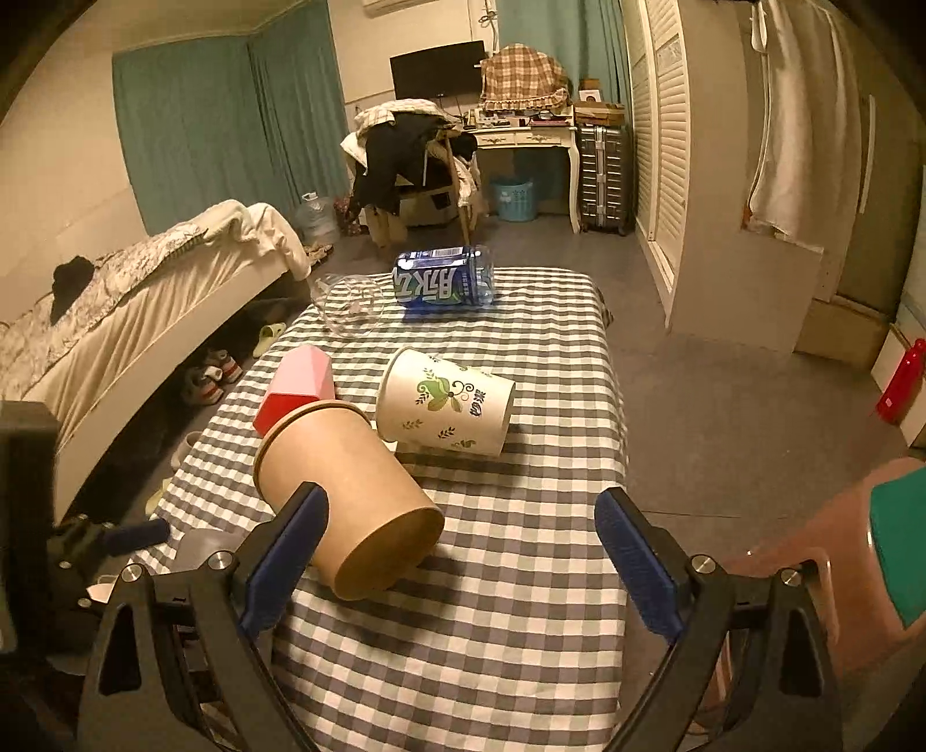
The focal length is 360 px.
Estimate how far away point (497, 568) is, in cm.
18.6
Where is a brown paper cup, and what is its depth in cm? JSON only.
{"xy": [384, 523], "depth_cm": 14.4}
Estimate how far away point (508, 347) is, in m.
0.342
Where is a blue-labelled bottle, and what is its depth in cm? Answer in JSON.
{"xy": [438, 277], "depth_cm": 37.1}
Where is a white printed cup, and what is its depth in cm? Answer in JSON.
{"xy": [438, 403], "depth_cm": 21.9}
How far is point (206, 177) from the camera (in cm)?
201.1
